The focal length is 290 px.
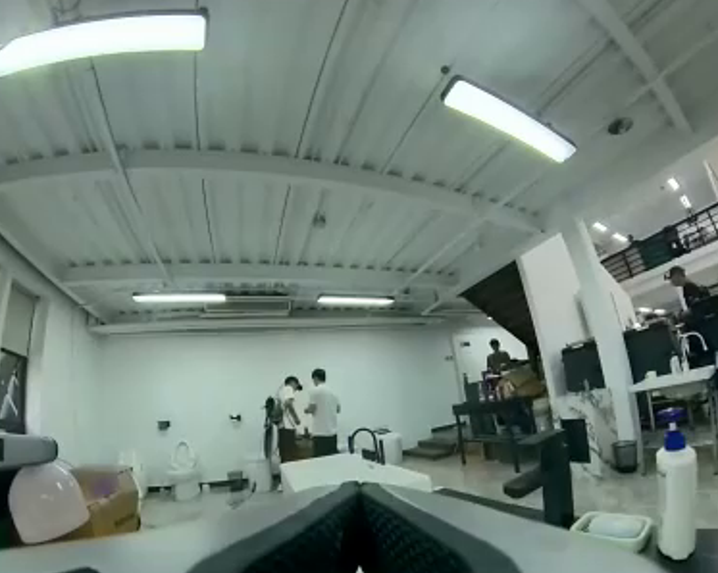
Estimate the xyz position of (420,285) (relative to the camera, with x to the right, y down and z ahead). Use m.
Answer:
(1.136, -0.035, 5.401)

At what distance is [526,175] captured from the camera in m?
3.188

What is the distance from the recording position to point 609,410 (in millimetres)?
2551

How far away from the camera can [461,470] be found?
12.904 ft

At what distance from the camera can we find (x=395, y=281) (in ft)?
16.993

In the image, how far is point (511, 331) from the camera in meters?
6.248

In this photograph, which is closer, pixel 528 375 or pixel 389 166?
pixel 389 166

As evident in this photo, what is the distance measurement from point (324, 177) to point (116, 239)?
273.3cm

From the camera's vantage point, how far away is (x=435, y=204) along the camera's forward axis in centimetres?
320.7

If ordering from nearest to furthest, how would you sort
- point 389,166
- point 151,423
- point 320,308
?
point 389,166
point 151,423
point 320,308

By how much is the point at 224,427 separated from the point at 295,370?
1.820 m

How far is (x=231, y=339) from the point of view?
553.3 cm

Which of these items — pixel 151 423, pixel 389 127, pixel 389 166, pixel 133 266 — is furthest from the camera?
pixel 151 423

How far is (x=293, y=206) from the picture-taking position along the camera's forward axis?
3.339 meters

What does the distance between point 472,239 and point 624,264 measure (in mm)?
5706

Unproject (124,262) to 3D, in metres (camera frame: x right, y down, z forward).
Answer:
(-3.327, -0.491, 3.593)

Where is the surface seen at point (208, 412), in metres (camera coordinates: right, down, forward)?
(-2.842, 2.254, 4.743)

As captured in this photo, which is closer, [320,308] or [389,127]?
[389,127]

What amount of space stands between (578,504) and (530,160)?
355.0 cm

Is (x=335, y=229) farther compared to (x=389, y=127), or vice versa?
(x=335, y=229)

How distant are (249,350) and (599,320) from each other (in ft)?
19.153

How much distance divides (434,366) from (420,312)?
1.427 meters

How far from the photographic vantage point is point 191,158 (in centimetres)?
230.8
